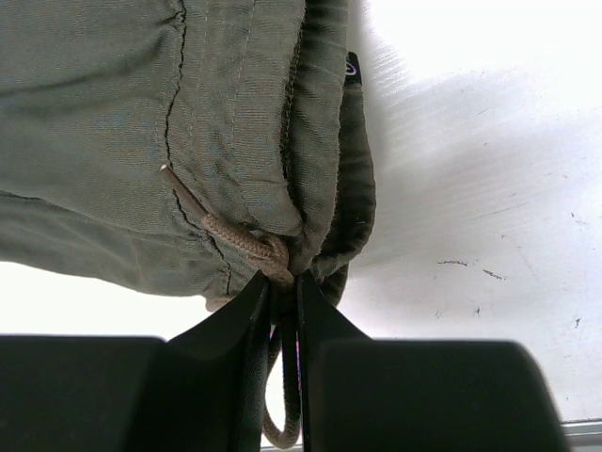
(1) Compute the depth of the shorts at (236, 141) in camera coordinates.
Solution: Seen from the camera, the shorts at (236, 141) lies at a depth of 0.137 m.
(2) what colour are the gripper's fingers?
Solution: the gripper's fingers are black.
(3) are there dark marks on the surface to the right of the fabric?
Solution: yes, a few scuffs
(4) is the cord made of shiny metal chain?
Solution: no, it's a fabric cord
